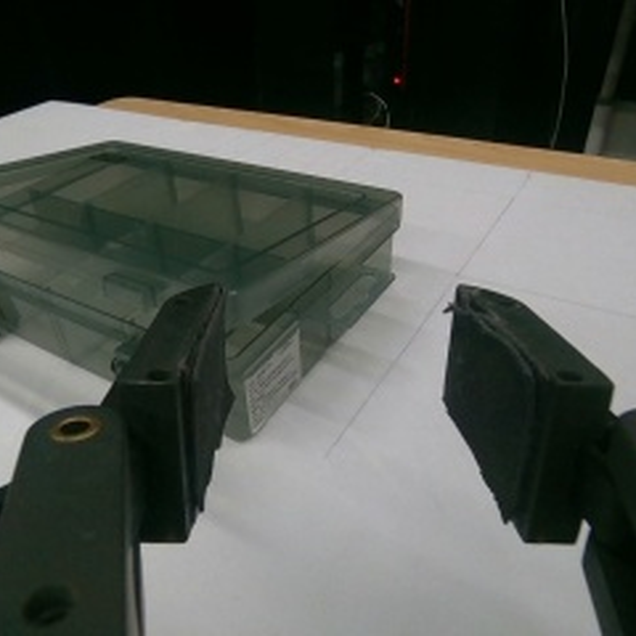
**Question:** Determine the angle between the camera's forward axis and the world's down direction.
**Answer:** ~54°.

